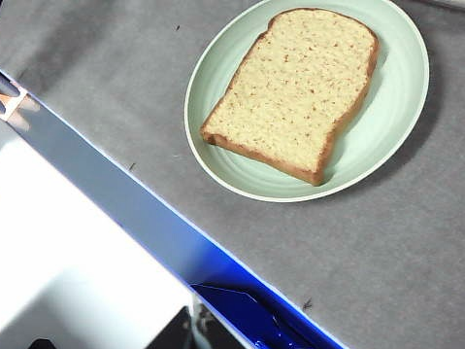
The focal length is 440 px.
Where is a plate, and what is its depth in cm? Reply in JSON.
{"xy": [406, 111], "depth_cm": 33.0}
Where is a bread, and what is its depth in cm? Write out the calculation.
Pixel: (294, 92)
Edges: (241, 60), (353, 117)
Size in pixels = sqrt((353 - 241)**2 + (117 - 60)**2) = 126 px
True size ~ 11.0 cm
Depth = focal length * true size / size in pixels = 440 * 11.0 / 126 = 38.4 cm
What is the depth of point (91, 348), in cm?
39.4
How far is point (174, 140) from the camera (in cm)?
42.3
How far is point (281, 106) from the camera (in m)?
0.361
